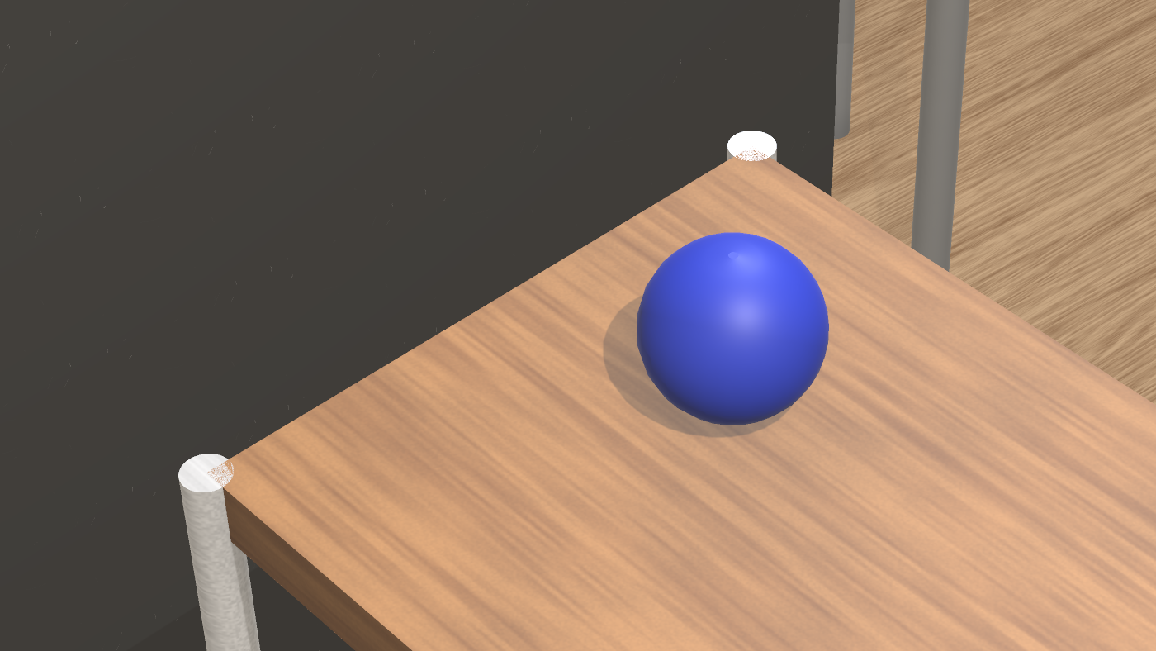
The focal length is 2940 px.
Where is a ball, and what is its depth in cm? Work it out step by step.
Location: (732, 329)
Endpoints: (655, 273), (810, 384)
Span in the image = √((810 − 655)² + (384 − 273)²) = 191 px
Physical span ≈ 3.9 cm
Distance = focal length × physical span / span in the image = 2940 × 3.9 / 191 = 60.0 cm
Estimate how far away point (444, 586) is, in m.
0.58
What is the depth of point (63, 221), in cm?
81.8
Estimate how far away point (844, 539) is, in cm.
59.1
